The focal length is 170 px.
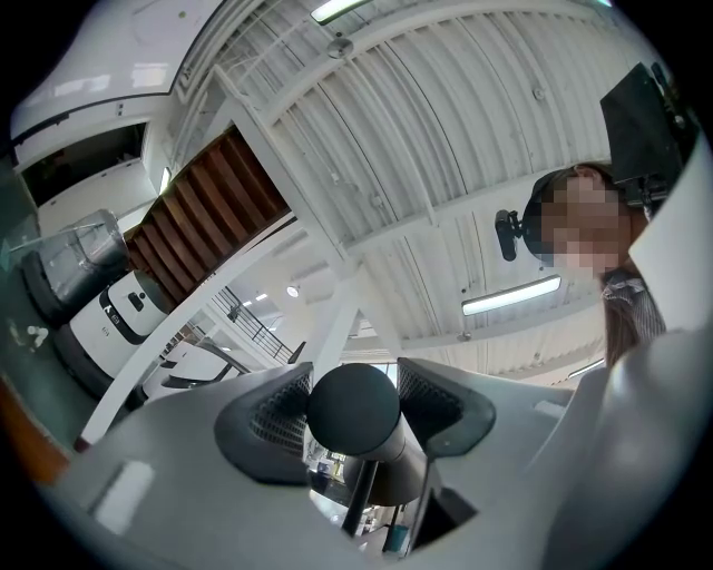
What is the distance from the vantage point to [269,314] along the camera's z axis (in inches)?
279.45

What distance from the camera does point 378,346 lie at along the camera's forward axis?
6.347 metres

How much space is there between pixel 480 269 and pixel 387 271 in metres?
1.098

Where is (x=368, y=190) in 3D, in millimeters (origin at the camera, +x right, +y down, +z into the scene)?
(130, -904, 1518)

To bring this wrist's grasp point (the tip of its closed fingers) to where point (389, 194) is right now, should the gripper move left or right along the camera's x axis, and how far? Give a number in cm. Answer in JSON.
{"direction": "right", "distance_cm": 32.2}

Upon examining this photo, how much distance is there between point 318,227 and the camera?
1.628 meters

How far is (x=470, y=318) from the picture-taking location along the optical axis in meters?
2.087

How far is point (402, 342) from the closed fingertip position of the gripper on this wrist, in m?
2.885

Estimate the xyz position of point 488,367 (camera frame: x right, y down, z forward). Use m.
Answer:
(2.691, 1.712, 2.645)

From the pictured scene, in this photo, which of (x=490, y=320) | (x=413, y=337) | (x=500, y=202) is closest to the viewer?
(x=500, y=202)

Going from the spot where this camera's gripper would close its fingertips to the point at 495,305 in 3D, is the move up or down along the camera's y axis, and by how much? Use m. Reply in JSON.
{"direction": "down", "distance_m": 0.186}

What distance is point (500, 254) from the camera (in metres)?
1.456

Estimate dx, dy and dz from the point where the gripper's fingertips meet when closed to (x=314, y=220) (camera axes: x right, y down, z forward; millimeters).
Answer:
(-407, -675, 1483)

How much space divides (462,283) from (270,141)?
2.530 meters

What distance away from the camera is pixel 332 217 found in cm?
169.7

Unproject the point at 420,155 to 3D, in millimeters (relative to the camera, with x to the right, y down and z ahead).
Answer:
(567, -1107, 1189)

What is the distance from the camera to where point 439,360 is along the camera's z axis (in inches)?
112.79

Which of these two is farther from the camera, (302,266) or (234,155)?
(302,266)

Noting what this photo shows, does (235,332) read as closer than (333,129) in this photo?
No

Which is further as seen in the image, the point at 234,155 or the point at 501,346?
the point at 501,346

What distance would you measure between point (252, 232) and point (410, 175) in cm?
178.4

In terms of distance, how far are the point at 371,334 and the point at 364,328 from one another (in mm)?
420

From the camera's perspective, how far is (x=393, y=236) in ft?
5.095

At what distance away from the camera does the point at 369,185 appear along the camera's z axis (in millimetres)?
1481

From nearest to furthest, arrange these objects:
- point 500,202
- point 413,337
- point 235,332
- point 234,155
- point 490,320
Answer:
point 500,202, point 234,155, point 490,320, point 413,337, point 235,332

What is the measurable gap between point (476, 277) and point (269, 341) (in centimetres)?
733.3

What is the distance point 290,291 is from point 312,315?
1.375 m
